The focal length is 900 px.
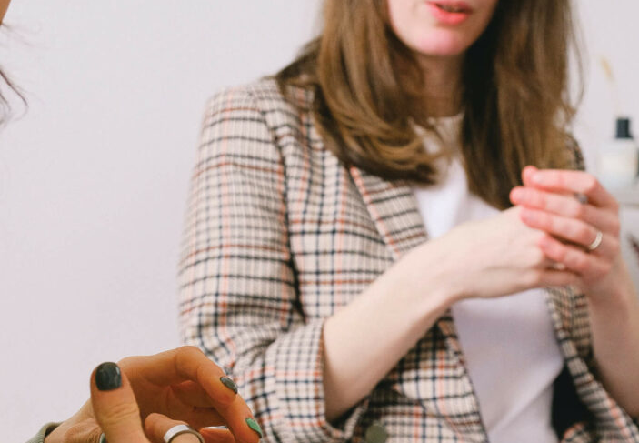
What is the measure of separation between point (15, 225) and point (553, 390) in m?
0.80

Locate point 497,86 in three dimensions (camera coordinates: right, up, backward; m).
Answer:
(0.23, 0.17, -1.17)

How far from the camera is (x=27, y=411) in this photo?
4.45 feet

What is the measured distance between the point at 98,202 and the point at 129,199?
0.18 feet

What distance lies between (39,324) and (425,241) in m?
0.68

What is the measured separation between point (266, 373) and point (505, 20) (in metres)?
0.59

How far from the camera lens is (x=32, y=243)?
135cm

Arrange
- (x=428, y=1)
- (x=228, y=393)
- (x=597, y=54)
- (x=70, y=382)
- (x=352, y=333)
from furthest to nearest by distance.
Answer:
(x=597, y=54) > (x=70, y=382) > (x=428, y=1) > (x=352, y=333) > (x=228, y=393)

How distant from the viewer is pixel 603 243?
3.10 ft

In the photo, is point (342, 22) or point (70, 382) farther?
point (70, 382)

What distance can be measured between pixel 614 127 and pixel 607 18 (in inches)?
10.0

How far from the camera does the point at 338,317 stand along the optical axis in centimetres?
90

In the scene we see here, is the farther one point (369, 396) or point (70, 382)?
point (70, 382)

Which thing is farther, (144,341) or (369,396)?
(144,341)

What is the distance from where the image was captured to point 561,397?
104cm

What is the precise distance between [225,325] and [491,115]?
1.52ft

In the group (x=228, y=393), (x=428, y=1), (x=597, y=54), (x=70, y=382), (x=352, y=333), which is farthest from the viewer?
(x=597, y=54)

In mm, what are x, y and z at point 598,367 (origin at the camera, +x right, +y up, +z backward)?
(317, -166, -1041)

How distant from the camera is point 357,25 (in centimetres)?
108

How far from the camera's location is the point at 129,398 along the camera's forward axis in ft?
1.66

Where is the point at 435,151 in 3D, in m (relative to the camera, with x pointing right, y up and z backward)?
(0.14, 0.08, -1.07)

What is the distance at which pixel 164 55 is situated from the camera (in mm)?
1446

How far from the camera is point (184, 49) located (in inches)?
57.8
